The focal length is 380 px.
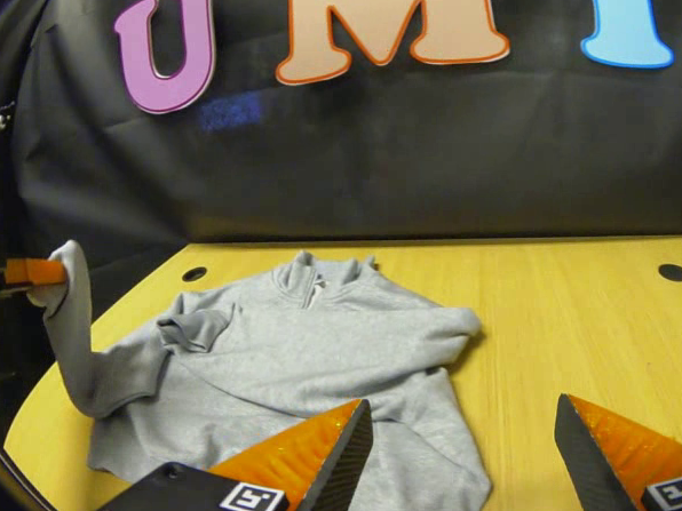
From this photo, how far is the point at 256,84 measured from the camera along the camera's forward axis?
56.5 centimetres

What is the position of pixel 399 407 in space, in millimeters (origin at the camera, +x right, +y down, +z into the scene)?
(45, 156, 305)

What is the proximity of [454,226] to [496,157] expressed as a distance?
0.154m

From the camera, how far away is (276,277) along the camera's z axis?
586 millimetres

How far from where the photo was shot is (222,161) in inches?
26.13

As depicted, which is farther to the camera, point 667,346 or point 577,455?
point 667,346

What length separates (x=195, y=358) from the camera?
0.448 m

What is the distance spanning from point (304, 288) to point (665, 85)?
692mm

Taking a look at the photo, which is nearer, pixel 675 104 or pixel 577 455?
pixel 577 455

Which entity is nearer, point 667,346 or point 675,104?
point 667,346

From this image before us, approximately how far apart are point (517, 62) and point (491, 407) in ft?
1.771

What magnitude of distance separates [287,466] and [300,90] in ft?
1.971

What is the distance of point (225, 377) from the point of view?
1.345 ft

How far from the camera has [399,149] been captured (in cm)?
57.2

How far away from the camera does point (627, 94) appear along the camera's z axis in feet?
1.288

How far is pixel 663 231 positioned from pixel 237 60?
2.756 feet

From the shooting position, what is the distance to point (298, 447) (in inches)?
4.40

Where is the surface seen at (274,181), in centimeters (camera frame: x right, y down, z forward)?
(-13.0, -15.1, 66.4)

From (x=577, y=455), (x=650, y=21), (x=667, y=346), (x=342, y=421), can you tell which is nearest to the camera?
(x=577, y=455)

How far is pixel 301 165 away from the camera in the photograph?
63.5 centimetres

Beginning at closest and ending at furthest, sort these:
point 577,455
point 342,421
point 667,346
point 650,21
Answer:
point 577,455, point 342,421, point 667,346, point 650,21

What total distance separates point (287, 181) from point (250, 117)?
15.2cm

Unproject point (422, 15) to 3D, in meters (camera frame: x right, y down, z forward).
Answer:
(0.089, -0.421, 0.447)
